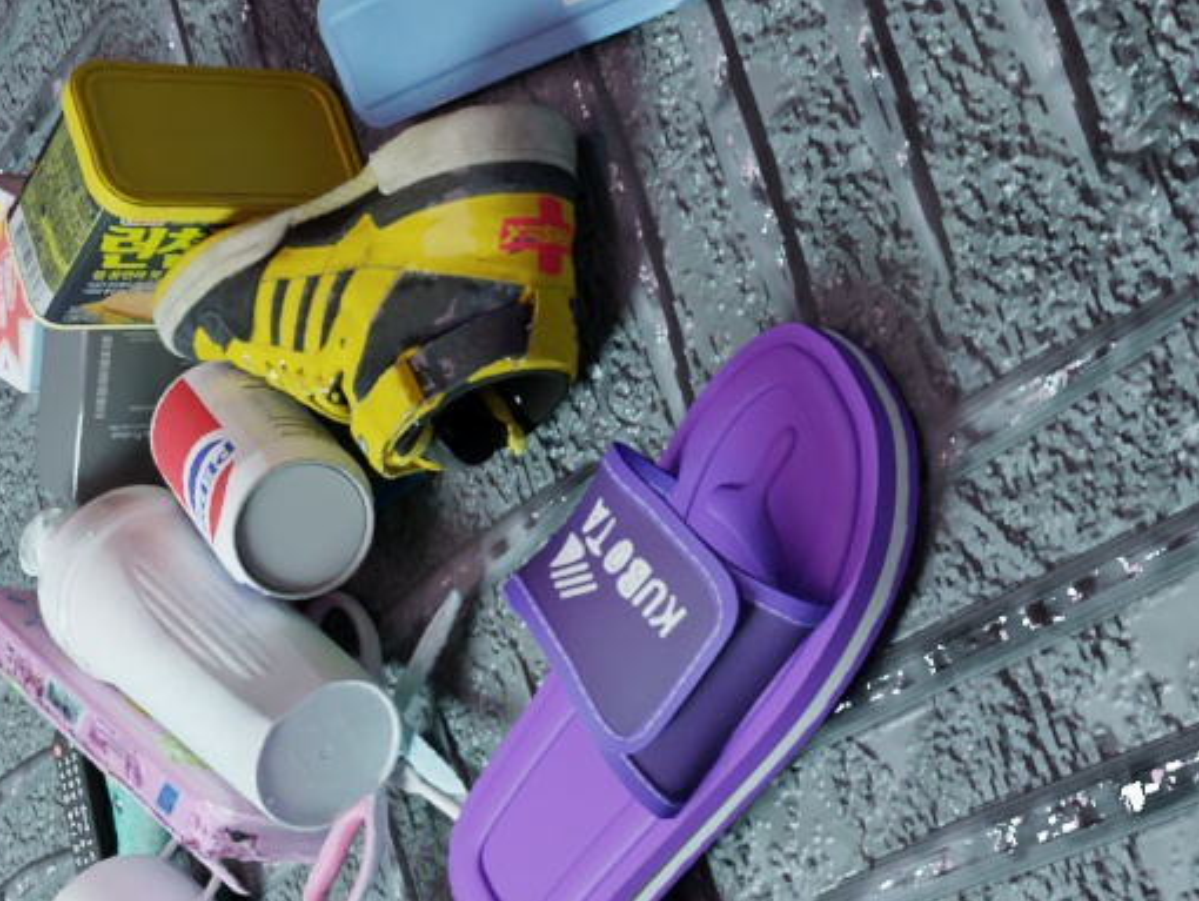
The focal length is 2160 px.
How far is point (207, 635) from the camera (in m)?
0.92
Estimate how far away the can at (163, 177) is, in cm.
94.8
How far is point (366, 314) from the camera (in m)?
0.83
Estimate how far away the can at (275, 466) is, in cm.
94.4
